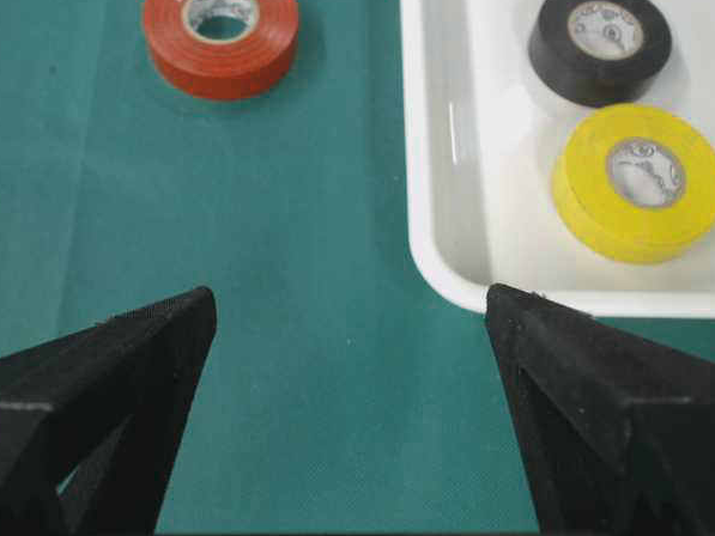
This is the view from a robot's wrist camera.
distance from camera to the point at (x=606, y=5)? In cm, please.
=> 39.0 cm or so.
Tell me the distance from the viewpoint to the point at (x=313, y=446). In cm, please.
=> Depth: 30.4 cm.
How much distance separates the camera from the point at (x=301, y=506)? In cm, please.
=> About 29.4 cm.
Compare the depth of the point at (x=490, y=310) and the point at (x=88, y=312); which is closer to the camera?
=> Pretty sure it's the point at (x=490, y=310).
Estimate the distance between the camera and the point at (x=465, y=383). In cm, please.
=> It's about 32.0 cm away.
